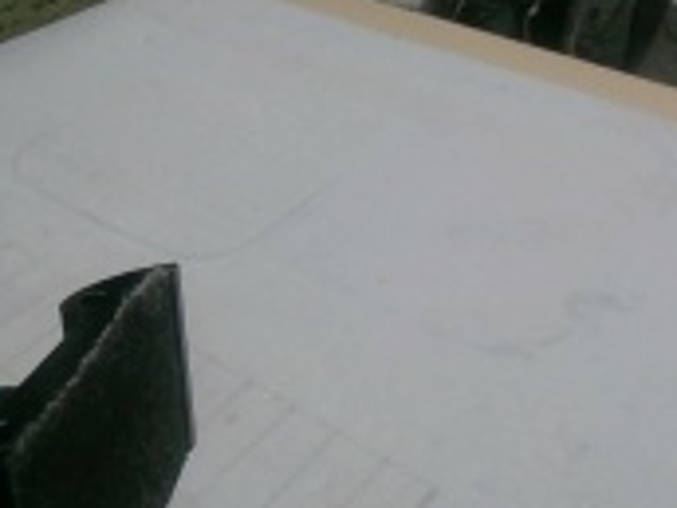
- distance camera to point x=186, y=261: 36 centimeters
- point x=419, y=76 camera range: 48 centimeters
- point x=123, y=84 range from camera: 49 centimeters
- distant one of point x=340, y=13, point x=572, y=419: Point x=340, y=13
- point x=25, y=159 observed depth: 43 centimeters
